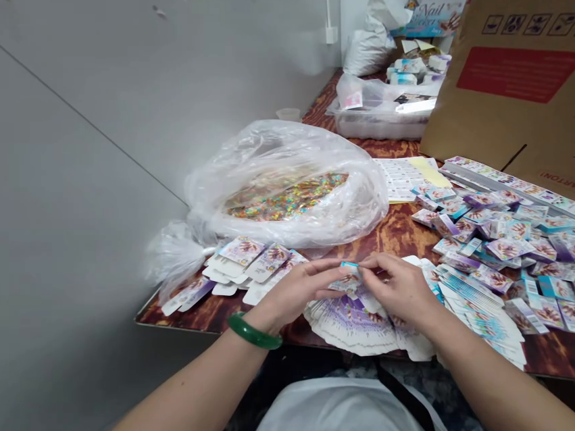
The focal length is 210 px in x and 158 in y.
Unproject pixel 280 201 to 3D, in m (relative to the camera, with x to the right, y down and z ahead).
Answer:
(-0.015, -0.045, 0.540)

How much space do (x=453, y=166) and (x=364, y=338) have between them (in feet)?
1.904

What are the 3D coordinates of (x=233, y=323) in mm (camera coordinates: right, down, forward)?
(-55, 156, 256)

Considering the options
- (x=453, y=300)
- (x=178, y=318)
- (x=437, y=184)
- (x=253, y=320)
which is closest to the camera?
(x=253, y=320)

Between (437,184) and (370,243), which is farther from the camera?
(437,184)

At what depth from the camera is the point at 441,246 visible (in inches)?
14.46

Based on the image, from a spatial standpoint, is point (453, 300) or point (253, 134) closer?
point (453, 300)

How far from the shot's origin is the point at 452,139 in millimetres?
510

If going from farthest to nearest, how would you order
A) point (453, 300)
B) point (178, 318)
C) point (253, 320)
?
1. point (178, 318)
2. point (453, 300)
3. point (253, 320)

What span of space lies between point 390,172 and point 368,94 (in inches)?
18.77

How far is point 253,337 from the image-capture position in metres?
0.242

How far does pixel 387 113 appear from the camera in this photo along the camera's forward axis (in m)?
0.664

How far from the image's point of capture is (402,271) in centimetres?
22.2

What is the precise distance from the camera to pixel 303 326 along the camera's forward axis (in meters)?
0.346

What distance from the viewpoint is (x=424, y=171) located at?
0.550 m

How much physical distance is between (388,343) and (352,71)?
202.0 cm

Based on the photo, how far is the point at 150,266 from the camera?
45.1cm

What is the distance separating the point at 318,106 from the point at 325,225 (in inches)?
43.26

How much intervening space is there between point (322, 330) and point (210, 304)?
209 millimetres

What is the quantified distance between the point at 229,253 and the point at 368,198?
0.978ft

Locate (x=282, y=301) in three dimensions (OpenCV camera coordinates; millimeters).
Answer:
(-4, 128, 248)

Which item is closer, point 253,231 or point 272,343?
point 272,343

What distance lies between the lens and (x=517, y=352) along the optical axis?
234mm
